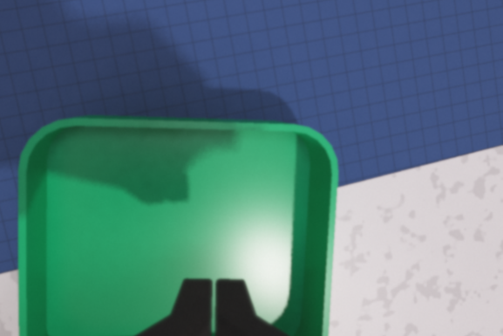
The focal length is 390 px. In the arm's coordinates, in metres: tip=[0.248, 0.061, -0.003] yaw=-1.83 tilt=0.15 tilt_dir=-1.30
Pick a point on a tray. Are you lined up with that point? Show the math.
Tray: pixel (172, 222)
Where the gripper would land: (200, 240)
Gap right in the image ≈ -0.012 m
Gap up in the image ≈ 0.008 m
Image right, in the arm's axes = (cos(yaw), sin(yaw)) = (cos(-1.83), sin(-1.83)) = (-0.256, -0.967)
Image up, in the arm's axes = (-sin(yaw), cos(yaw)) = (0.967, -0.256)
Move = gap right × image right + gap up × image up = -0.012 × (-0.256, -0.967) + 0.008 × (0.967, -0.256) = (0.011, 0.010) m
New position = tip + move = (0.248, 0.061) + (0.011, 0.010) = (0.259, 0.071) m
Distance to move = √(0.011² + 0.010²) = 0.015 m
Lined up (within 0.02 m)? 0.015 < 0.02, so yes
